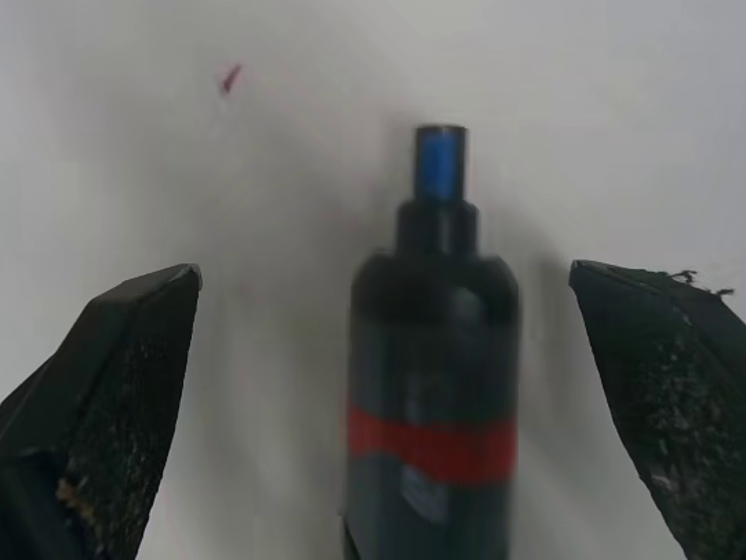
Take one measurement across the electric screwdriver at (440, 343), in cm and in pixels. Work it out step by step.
Real size ~ 3.3 cm
Edge pixels: (349, 341), (519, 345)
Size in the image = sqrt((519 - 349)**2 + (345 - 341)**2) = 170 px
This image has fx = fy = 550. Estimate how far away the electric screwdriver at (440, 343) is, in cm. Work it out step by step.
Distance = focal length * real size / size in the image = 550 * 3.3 / 170 = 10.7 cm
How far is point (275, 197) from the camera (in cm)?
12.8
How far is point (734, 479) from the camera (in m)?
0.062
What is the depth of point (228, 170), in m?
0.130
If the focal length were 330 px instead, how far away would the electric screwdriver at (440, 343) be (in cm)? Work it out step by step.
Distance = focal length * real size / size in the image = 330 * 3.3 / 170 = 6.4 cm
